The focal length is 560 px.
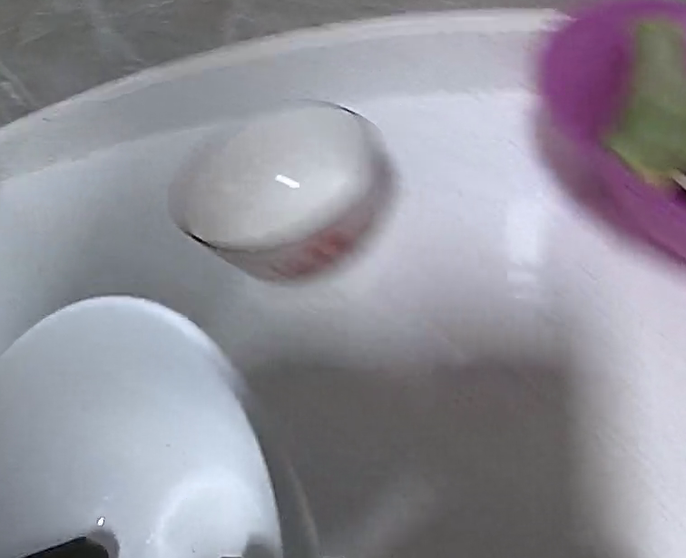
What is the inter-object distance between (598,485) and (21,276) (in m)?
0.424

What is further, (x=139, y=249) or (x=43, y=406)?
(x=139, y=249)

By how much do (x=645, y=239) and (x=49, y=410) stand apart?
28.4 cm

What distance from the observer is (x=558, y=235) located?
0.926 ft

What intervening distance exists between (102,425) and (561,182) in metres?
0.270

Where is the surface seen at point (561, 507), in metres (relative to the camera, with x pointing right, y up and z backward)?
(0.093, -0.088, -0.204)

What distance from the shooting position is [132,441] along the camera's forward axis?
141mm

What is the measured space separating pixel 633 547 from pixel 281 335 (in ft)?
0.655

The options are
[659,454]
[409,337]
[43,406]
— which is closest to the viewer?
[43,406]

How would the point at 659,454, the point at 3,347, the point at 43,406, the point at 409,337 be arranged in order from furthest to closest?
the point at 3,347
the point at 409,337
the point at 659,454
the point at 43,406

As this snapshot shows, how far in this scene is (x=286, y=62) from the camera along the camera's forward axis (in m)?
0.376

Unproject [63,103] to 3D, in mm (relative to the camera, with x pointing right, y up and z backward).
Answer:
(-232, 167, -430)

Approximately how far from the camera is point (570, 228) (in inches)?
11.15

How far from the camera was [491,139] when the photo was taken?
1.100 feet

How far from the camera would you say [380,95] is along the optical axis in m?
0.385

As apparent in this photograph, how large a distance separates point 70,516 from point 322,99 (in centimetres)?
33.3

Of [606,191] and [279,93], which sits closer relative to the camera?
[606,191]

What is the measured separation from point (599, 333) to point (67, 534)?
0.238m

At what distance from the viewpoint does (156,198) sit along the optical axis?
0.391 meters

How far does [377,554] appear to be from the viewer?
0.214 m

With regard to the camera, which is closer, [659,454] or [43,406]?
[43,406]

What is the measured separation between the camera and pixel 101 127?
1.450 ft

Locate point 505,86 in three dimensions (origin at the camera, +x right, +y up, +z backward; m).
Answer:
(0.112, 0.137, -0.359)
